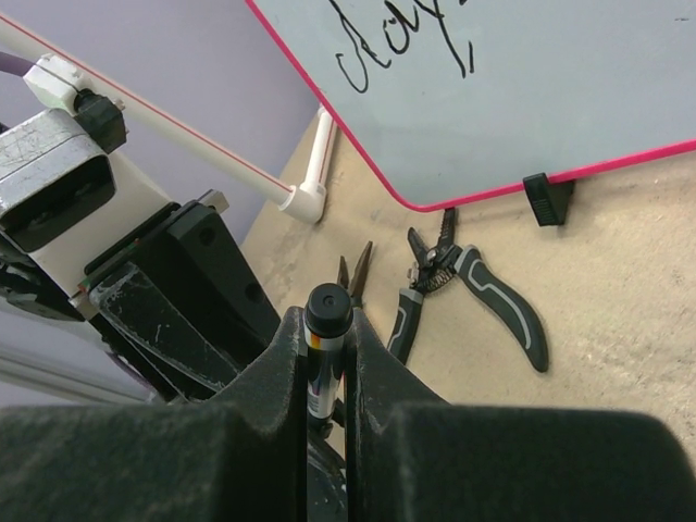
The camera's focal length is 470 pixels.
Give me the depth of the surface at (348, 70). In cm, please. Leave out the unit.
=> 31.2
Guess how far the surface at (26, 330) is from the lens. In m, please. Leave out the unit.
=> 0.703
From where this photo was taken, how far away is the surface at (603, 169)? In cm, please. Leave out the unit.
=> 25.5
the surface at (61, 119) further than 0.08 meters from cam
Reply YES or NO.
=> YES.
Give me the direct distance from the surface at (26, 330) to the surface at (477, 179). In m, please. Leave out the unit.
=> 0.716
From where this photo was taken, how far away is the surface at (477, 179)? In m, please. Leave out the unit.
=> 0.313
